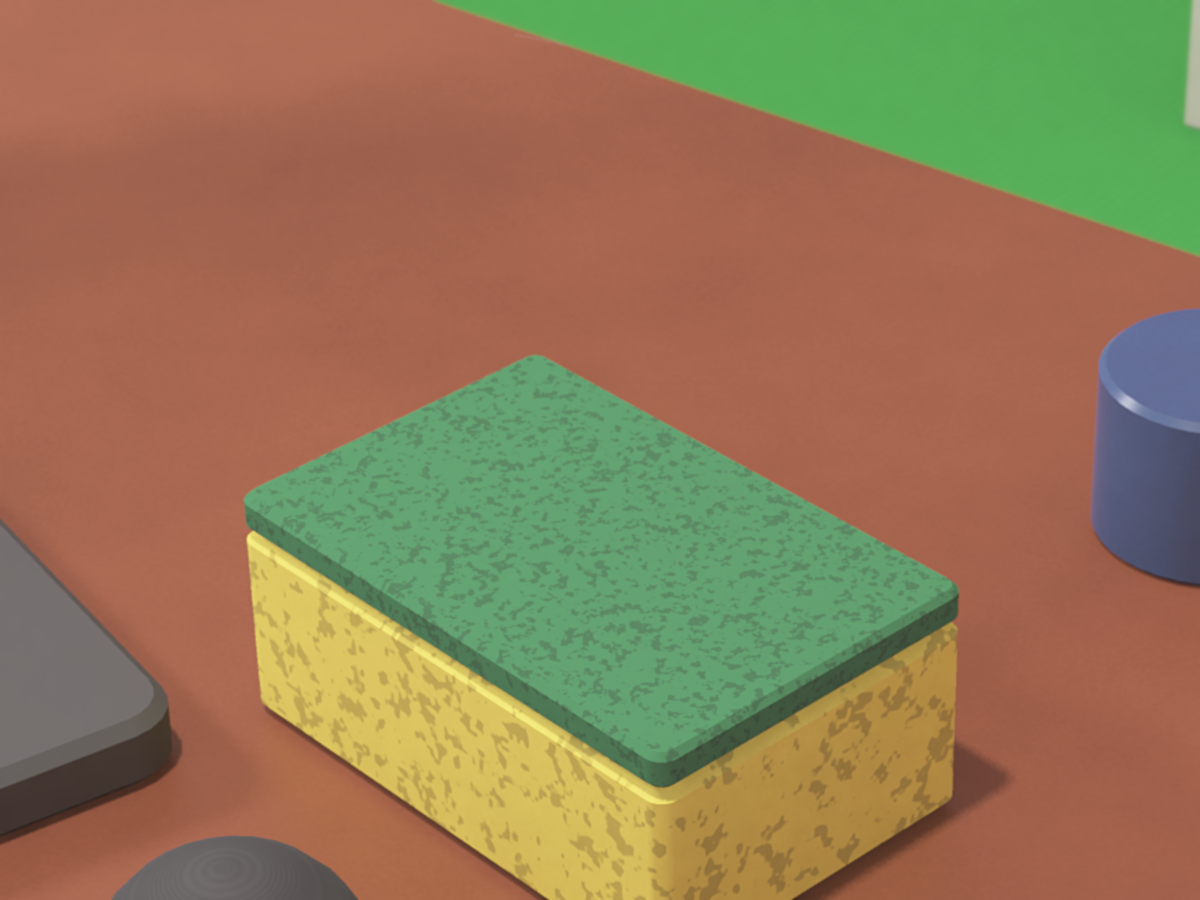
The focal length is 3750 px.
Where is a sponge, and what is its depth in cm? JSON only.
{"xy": [603, 646], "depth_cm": 52.3}
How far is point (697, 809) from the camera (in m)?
0.510
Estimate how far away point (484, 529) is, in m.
0.548
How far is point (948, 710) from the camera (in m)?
0.543
